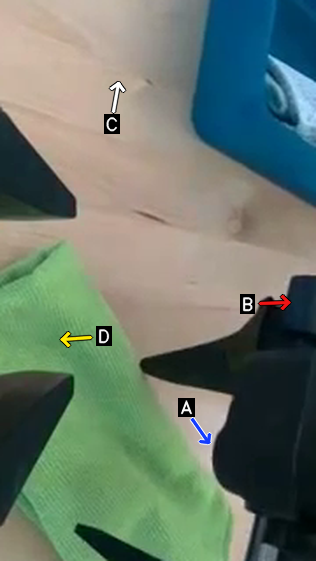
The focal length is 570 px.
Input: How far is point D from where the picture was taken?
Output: 29.6 cm.
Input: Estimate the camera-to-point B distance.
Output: 27.1 cm.
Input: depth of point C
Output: 33.9 cm.
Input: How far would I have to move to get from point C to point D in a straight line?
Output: 15.8 cm.
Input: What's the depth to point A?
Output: 38.1 cm.
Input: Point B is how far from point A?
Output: 14.8 cm.
